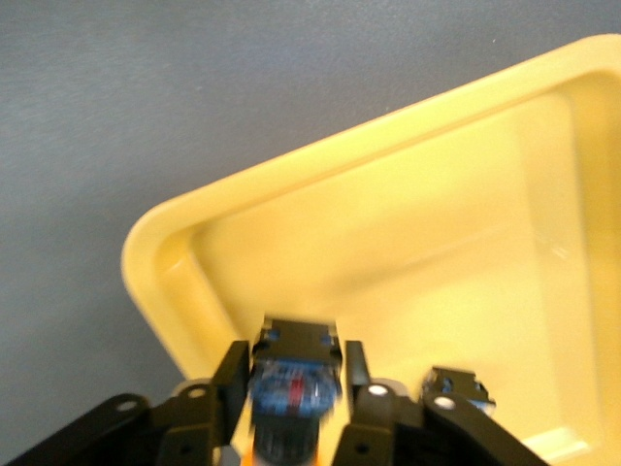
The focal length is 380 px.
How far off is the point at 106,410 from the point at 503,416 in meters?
0.278

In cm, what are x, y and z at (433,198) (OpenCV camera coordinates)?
(6.7, -2.0, 21.0)

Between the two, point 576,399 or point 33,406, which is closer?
point 33,406

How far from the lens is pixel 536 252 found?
22.9 cm

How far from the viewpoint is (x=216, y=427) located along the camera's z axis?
108 millimetres

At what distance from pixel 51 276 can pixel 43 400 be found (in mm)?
94

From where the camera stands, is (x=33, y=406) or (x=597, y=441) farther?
(x=597, y=441)

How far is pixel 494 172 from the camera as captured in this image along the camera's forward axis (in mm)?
208

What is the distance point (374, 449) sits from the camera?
8.6 centimetres

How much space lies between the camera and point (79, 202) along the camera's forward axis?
197mm

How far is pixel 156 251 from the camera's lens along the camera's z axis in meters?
0.176

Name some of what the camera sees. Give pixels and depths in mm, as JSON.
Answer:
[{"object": "tray", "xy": [408, 222], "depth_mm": 214}]

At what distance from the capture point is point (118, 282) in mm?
216

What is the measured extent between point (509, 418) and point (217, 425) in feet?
0.841

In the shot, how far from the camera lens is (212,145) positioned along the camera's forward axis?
192mm

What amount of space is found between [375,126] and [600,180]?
0.138m

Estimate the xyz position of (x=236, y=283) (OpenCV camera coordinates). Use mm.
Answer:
(-45, 29, 218)

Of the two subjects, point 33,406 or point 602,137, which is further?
point 33,406
